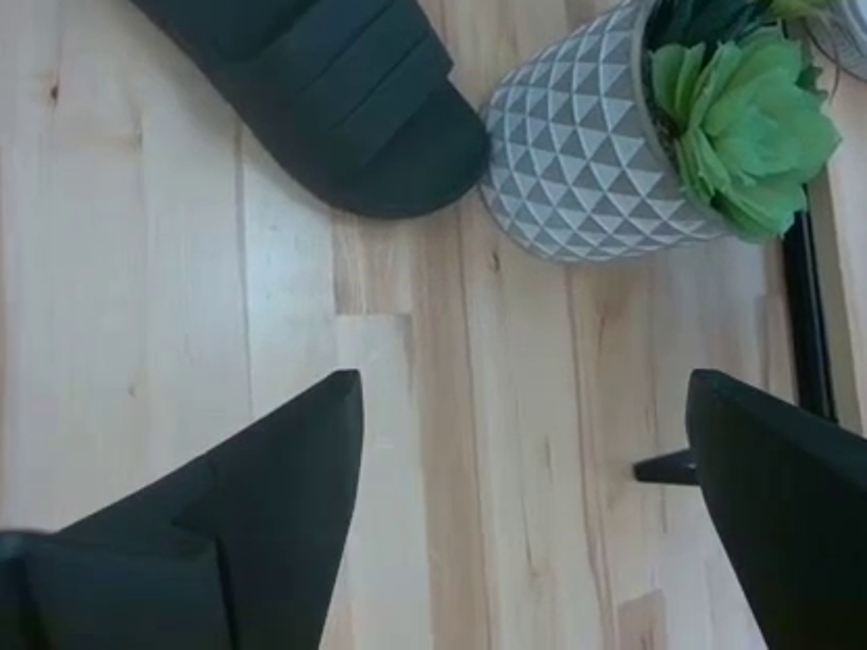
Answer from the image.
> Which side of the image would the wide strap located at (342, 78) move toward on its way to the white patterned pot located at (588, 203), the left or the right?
Right
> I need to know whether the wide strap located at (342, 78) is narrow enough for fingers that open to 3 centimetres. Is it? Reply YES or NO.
NO
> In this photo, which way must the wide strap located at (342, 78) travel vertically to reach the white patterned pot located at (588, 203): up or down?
Down
